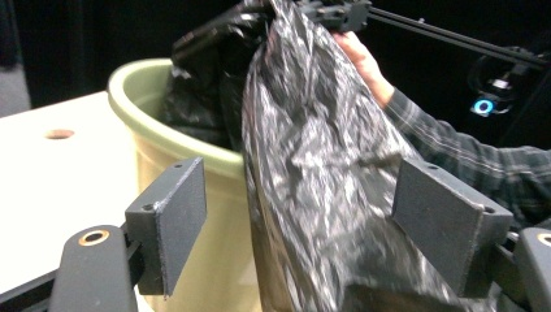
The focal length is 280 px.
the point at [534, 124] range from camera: 107.7 centimeters.
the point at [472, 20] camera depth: 111.3 centimeters.
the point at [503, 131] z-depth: 115.1 centimeters.
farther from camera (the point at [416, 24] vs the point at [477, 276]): The point at [416, 24].
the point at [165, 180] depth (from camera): 8.2 centimeters.
